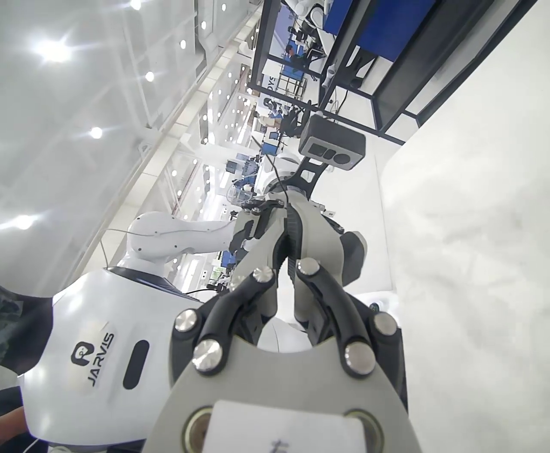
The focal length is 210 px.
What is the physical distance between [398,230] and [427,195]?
81mm

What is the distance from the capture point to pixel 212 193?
5.736 m

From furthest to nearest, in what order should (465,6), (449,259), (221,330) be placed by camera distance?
(465,6)
(449,259)
(221,330)

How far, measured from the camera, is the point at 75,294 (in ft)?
1.117

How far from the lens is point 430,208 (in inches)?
13.41

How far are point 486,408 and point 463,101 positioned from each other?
1.407ft

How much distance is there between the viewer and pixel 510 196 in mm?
232

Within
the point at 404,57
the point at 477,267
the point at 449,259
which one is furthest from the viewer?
the point at 404,57

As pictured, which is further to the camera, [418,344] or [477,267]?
[418,344]

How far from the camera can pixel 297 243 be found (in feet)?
0.354

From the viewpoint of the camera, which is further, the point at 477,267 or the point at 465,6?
the point at 465,6

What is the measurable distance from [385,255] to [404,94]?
3.010 ft

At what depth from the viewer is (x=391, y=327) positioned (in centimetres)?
6.8

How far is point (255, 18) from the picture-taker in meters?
5.854

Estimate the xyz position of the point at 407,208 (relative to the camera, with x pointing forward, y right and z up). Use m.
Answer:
(0.388, 0.236, 0.018)

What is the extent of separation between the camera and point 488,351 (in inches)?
8.35

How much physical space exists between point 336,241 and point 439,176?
0.340m

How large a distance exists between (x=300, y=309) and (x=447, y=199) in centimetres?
33.9

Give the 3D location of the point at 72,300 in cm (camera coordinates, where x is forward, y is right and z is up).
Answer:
(33.0, -38.0, -14.8)

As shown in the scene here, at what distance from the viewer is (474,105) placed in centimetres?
30.5

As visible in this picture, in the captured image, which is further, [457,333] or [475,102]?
[475,102]

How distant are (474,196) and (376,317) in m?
0.315

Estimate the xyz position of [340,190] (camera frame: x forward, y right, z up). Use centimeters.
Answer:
(223.2, 62.8, 29.8)
